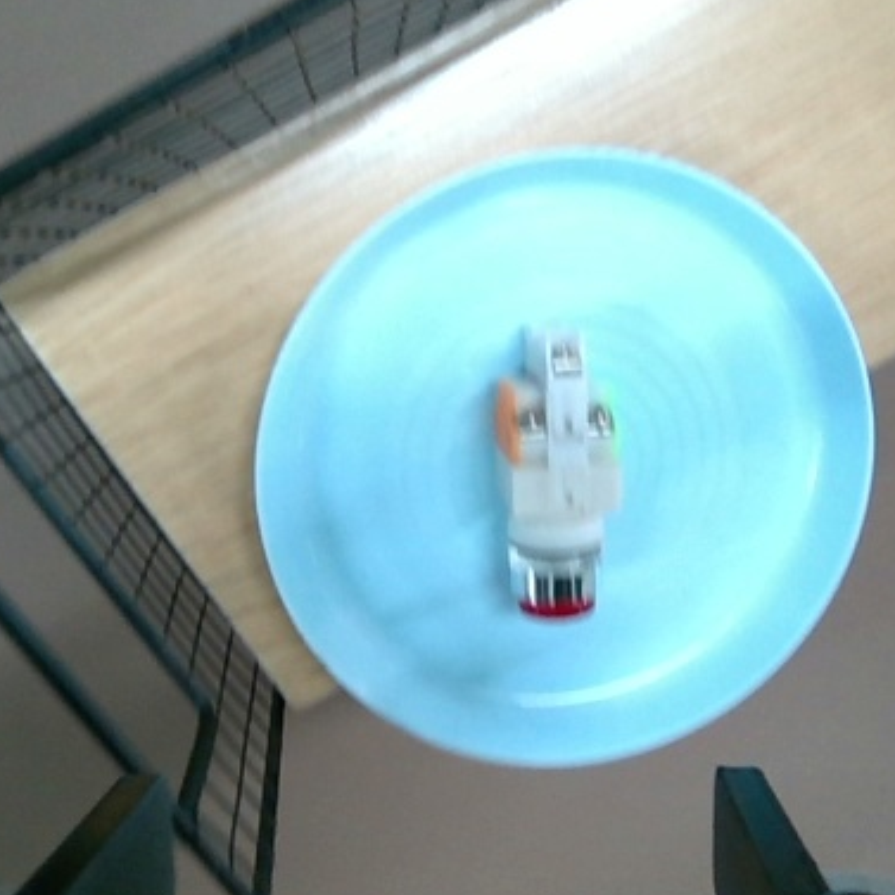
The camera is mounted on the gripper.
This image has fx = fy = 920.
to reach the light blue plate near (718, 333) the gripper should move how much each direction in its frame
7.6 centimeters right, 8.6 centimeters up, 13.2 centimeters forward.

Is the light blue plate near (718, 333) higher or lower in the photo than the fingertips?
Higher.

